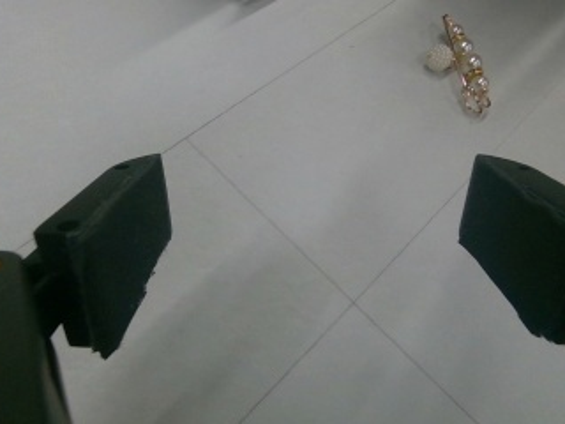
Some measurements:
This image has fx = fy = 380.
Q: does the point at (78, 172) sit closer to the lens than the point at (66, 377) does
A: no
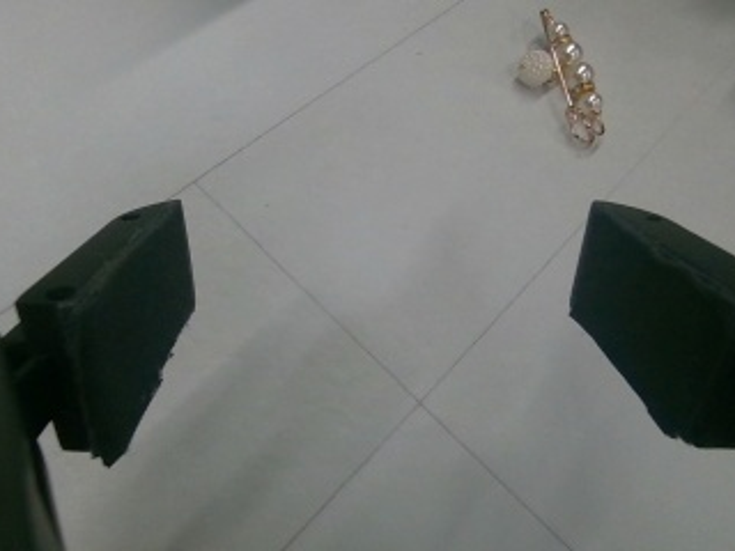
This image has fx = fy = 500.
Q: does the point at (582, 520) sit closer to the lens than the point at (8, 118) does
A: yes
